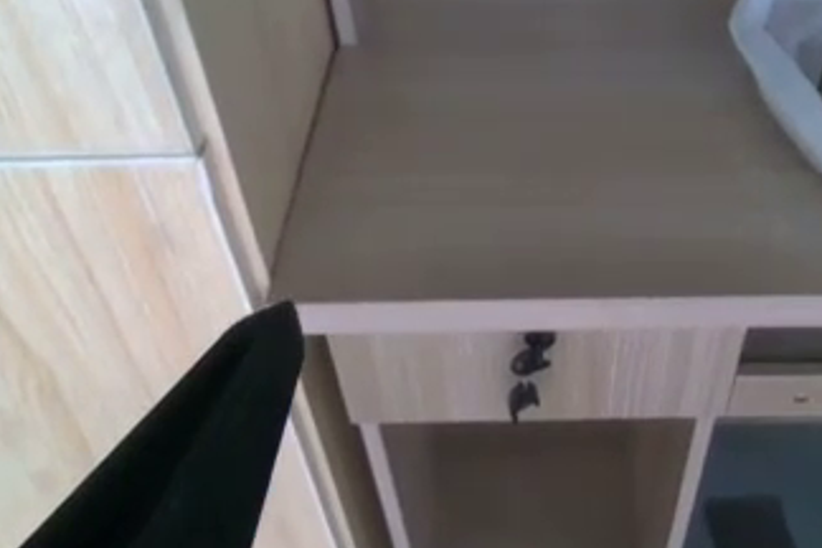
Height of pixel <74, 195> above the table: 8.5 cm
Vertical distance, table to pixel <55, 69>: 16.0 cm
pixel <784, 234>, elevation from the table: 0.0 cm
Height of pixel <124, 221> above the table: 6.7 cm
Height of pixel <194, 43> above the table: 16.3 cm
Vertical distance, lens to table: 39.2 cm
